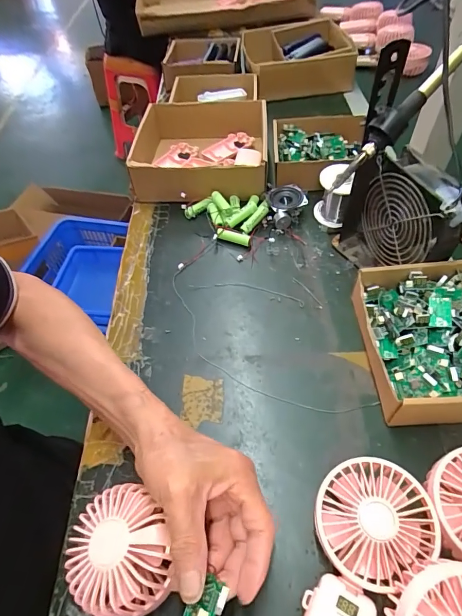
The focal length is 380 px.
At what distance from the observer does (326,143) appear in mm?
619

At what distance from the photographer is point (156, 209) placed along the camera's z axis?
591mm

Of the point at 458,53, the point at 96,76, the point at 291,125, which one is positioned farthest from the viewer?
the point at 96,76

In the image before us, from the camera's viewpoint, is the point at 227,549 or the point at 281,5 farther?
the point at 281,5

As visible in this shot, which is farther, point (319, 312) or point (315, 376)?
point (319, 312)

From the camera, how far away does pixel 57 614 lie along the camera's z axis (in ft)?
0.966

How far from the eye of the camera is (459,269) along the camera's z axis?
1.365ft

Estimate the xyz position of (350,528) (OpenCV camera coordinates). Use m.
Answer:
(0.089, 0.166, 0.282)

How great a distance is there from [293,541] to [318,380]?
15.1 centimetres

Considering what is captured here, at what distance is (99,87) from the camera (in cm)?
198.3

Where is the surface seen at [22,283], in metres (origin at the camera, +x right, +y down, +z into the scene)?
(-0.209, -0.025, 0.377)

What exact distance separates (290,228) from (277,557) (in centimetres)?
39.5

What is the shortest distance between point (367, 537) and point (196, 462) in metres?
0.140

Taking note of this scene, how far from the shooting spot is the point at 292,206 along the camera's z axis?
1.761 ft

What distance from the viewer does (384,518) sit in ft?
0.928

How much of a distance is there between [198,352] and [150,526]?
0.611ft

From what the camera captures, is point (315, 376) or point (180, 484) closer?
point (180, 484)

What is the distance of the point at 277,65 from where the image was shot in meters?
0.691

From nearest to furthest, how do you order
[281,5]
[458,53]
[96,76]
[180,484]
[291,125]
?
[180,484] < [458,53] < [291,125] < [281,5] < [96,76]

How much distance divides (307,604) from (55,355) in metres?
0.288

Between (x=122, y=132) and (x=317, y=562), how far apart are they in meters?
1.809

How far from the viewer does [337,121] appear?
0.614 metres

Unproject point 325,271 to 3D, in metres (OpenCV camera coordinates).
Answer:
(0.122, -0.048, 0.487)
